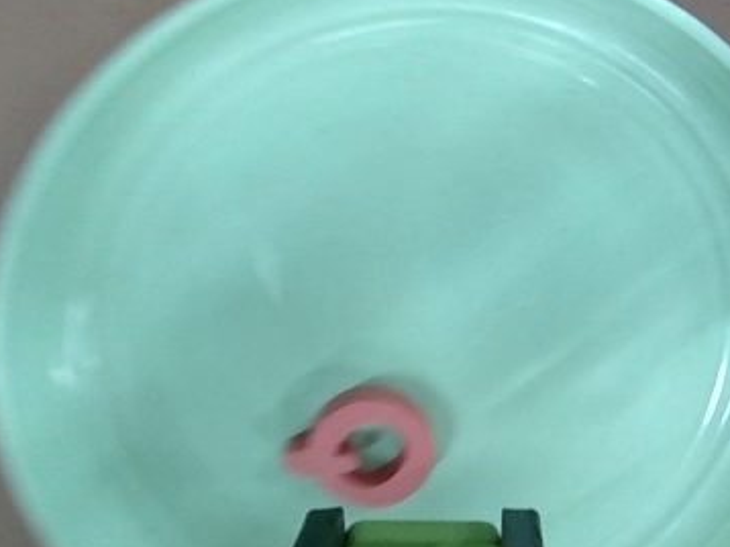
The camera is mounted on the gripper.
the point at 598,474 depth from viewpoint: 21 cm
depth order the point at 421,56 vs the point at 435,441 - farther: The point at 435,441
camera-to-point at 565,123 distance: 18 cm
